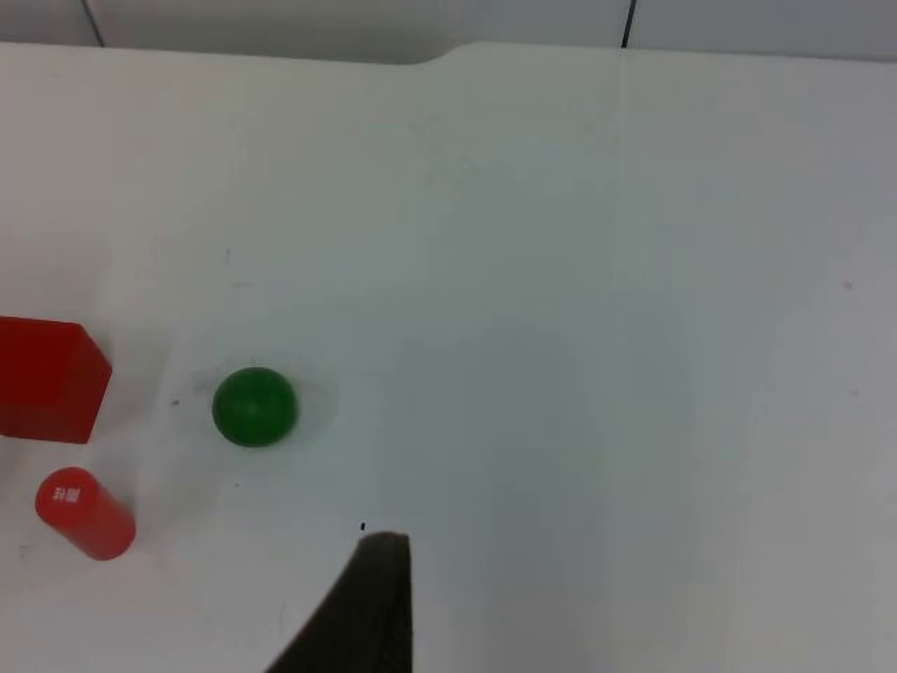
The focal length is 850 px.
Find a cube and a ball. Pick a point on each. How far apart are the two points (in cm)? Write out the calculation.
Cube: pixel (49, 380), depth: about 43.7 cm
Ball: pixel (254, 407), depth: about 44.6 cm
Difference across the image: about 10.2 cm
Depth difference = 44.6 - 43.7 = 0.9 cm
Distance = sqrt(difference across the image^2 + depth difference^2) = sqrt(10.2^2 + 0.9^2) = 10.2 cm
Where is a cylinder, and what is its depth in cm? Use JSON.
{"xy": [84, 515], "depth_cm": 39.3}
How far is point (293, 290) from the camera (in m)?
0.525
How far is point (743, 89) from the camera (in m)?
0.617
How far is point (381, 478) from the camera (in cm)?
46.5
